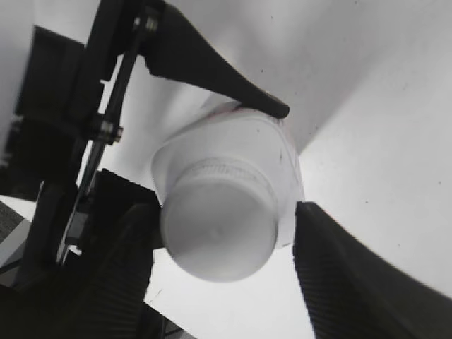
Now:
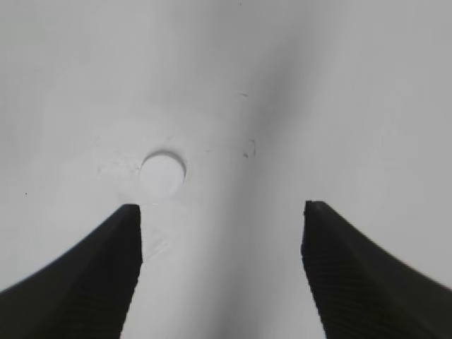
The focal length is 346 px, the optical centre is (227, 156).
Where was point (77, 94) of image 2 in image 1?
out of view
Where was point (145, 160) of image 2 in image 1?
out of view
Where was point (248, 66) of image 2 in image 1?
out of view
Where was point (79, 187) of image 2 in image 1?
[419, 243]
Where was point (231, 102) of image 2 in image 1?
out of view
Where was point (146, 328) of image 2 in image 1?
out of view
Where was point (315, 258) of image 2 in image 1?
on the gripper
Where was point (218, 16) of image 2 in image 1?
out of view
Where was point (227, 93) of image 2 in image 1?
out of view
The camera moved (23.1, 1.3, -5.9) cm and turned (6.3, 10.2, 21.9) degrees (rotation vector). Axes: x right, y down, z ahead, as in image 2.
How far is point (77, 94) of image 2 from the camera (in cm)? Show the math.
In image 1: out of view, so can't triangulate
Depth ~ 29.0 cm
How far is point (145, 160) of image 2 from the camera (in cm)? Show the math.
In image 1: out of view, so can't triangulate
Depth ~ 30.5 cm
